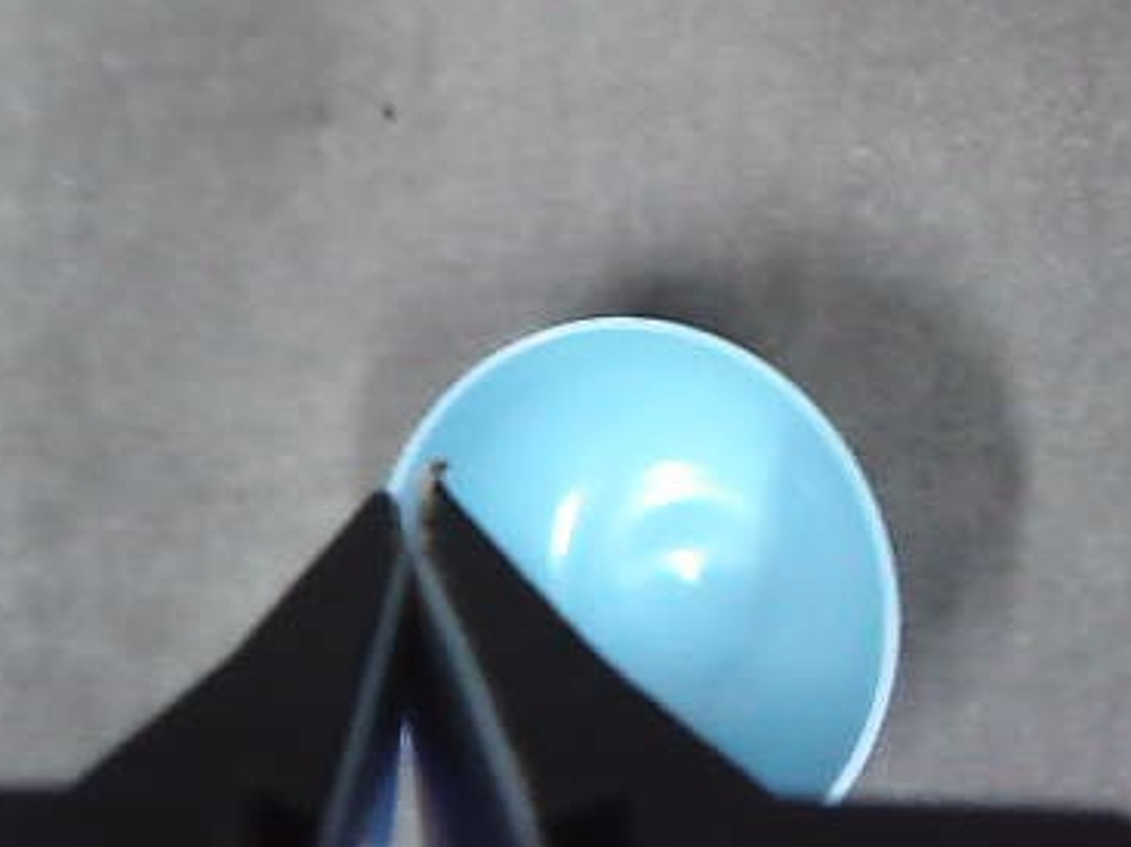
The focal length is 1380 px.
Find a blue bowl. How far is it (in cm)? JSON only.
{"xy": [654, 475], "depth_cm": 35.4}
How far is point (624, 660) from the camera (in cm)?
34.9
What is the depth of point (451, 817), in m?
0.10
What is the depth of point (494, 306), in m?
0.39
